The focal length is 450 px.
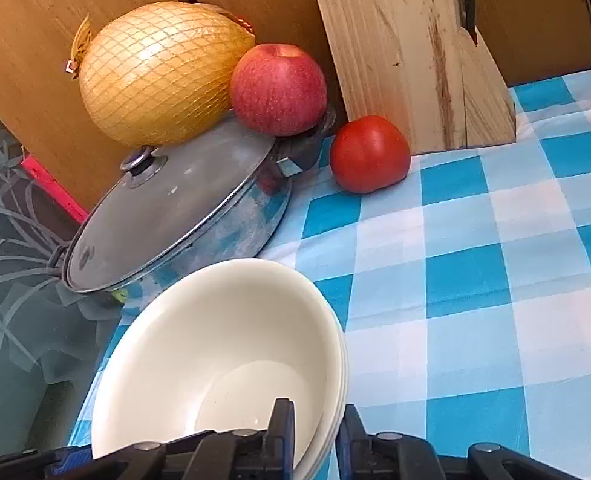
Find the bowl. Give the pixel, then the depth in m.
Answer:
[221, 355], 0.191 m

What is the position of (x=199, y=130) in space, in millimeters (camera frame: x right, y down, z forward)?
(-92, -107, 421)

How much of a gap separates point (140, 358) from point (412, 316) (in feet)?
0.58

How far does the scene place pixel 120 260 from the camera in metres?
0.36

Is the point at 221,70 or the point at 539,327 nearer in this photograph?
the point at 539,327

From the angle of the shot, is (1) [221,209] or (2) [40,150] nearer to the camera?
(1) [221,209]

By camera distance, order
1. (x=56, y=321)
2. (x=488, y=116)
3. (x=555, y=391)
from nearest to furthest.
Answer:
1. (x=555, y=391)
2. (x=488, y=116)
3. (x=56, y=321)

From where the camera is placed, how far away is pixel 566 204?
285 millimetres

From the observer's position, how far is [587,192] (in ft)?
0.93

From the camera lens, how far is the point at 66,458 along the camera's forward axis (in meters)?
0.16

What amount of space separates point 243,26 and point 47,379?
71.2cm

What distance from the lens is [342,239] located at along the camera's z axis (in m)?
0.38

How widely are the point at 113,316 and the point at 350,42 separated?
74.8 cm

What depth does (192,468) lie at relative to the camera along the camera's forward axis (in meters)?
0.08

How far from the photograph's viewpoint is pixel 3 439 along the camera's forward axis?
62.0cm

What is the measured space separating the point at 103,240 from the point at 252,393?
26.9cm

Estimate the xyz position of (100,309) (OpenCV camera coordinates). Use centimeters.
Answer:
(-40.2, 13.1, 85.8)

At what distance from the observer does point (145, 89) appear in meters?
0.35
